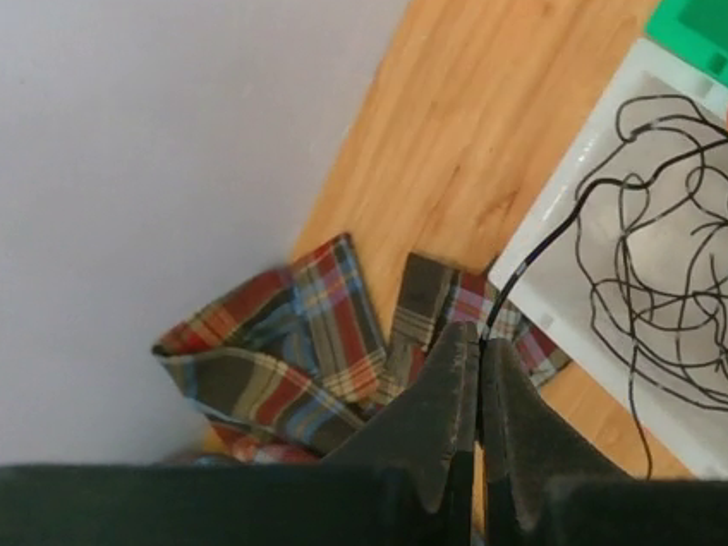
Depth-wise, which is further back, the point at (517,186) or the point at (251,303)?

In this photo, of the point at (517,186) and the point at (251,303), the more distant one is the point at (251,303).

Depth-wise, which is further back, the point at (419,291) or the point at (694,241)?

In this photo, of the point at (419,291) and the point at (694,241), the more distant one is the point at (419,291).

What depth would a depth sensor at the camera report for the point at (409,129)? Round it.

The point at (409,129) lies at roughly 18 in from the camera.

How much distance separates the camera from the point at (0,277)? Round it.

The depth of the point at (0,277) is 17 in.

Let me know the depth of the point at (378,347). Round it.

The point at (378,347) is at a depth of 18 in.

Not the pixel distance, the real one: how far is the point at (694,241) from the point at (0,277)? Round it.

A string stretched from the point at (694,241) to the point at (0,277) would measure 14 in.

